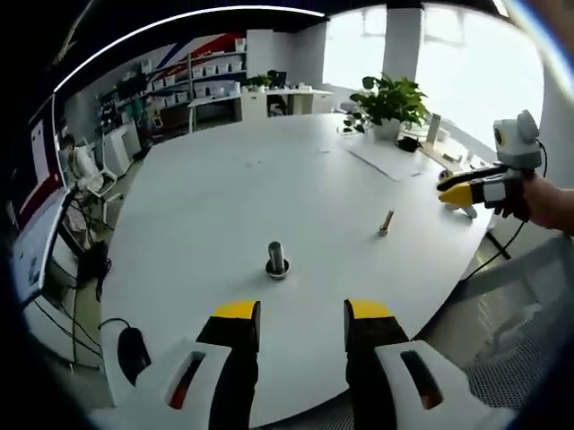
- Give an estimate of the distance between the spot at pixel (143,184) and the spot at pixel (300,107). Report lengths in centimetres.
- 362.9 centimetres
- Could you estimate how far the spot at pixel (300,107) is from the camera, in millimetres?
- 3388 millimetres
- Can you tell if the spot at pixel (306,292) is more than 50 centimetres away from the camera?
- no
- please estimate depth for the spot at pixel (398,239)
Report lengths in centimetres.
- 35.5 centimetres
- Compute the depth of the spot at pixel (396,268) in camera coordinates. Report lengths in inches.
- 12.0 inches
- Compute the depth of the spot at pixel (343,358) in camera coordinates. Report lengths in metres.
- 0.195 metres
